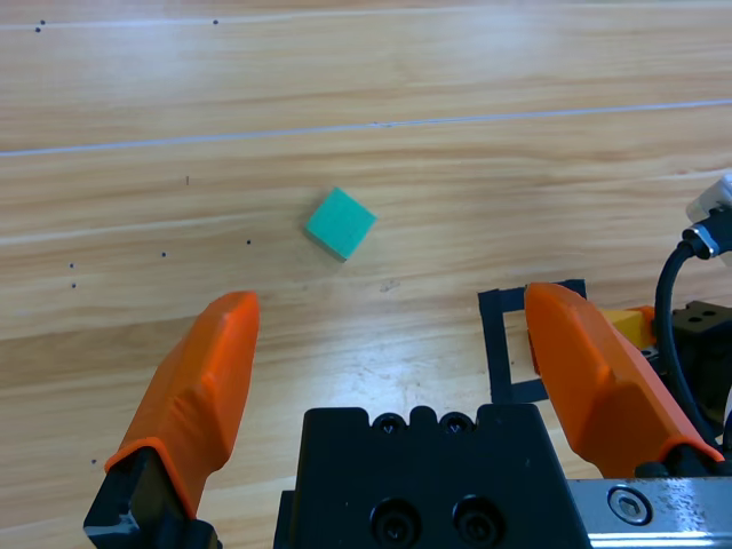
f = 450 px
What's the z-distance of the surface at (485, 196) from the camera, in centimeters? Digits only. 40.0
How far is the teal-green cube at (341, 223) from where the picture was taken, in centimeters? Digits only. 33.9
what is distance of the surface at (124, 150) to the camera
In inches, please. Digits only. 14.2
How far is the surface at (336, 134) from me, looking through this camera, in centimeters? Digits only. 38.4
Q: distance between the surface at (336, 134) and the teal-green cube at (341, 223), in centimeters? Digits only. 9.4
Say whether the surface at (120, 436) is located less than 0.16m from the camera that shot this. No.
